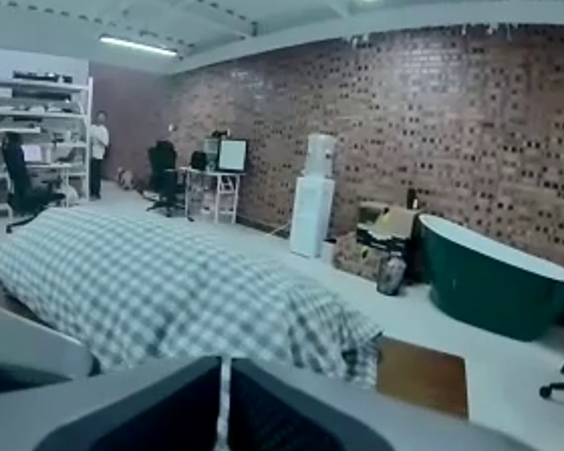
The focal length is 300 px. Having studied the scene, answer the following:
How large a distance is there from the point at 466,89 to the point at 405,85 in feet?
1.980

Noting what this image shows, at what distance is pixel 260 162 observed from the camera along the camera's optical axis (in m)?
4.089

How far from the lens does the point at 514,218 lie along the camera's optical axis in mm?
2491

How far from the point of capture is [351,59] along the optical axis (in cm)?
322.3

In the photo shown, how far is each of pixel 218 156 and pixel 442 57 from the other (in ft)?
9.458

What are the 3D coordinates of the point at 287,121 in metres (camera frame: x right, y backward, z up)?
(0.085, -3.784, 1.322)

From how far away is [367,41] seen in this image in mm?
3090

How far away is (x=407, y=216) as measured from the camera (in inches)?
105.74

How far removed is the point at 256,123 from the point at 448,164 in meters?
2.465

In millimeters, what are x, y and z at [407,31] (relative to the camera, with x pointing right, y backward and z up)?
(1396, -2829, 2014)

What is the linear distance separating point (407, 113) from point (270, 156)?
178.4 centimetres

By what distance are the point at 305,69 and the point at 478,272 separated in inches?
115.80

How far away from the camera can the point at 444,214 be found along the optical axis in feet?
9.359

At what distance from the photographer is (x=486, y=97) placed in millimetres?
2516

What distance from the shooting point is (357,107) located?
128.04 inches

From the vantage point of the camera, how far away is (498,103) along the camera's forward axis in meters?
2.463

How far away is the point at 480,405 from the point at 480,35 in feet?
10.034

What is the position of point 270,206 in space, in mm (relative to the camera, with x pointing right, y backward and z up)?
(-142, -4041, 253)
